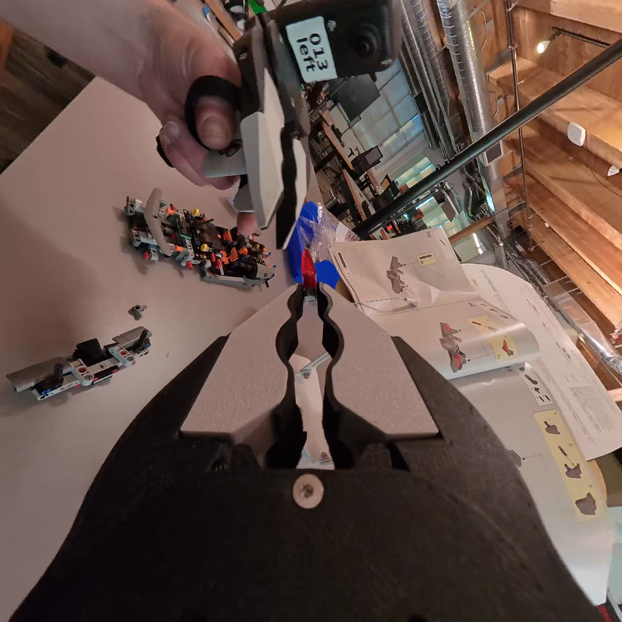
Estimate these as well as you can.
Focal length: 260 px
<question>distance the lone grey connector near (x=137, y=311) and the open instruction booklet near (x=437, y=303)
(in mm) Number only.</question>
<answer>375</answer>
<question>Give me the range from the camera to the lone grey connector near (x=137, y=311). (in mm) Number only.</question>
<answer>290</answer>
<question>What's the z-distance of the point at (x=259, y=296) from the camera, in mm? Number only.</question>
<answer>489</answer>
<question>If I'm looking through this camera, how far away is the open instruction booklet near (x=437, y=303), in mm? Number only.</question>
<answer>361</answer>
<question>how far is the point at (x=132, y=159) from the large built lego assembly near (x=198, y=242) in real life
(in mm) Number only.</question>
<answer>176</answer>
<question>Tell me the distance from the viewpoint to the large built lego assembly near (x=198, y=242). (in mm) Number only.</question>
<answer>373</answer>
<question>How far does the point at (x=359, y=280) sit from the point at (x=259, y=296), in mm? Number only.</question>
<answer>205</answer>
